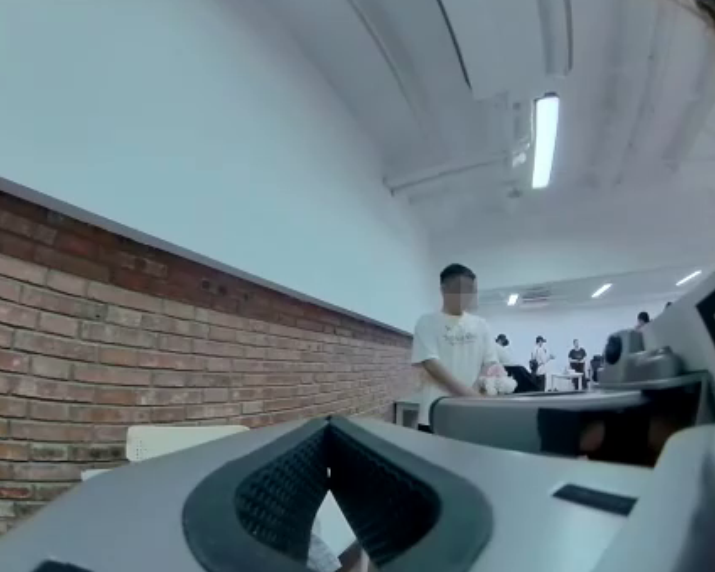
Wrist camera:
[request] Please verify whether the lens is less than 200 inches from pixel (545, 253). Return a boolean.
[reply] True
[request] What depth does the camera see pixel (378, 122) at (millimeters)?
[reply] Around 2106 millimeters
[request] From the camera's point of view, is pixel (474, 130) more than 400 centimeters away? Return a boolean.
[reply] False
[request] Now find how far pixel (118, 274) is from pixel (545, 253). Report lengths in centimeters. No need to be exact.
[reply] Around 431 centimeters
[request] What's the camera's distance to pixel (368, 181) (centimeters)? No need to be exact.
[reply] Around 198 centimeters
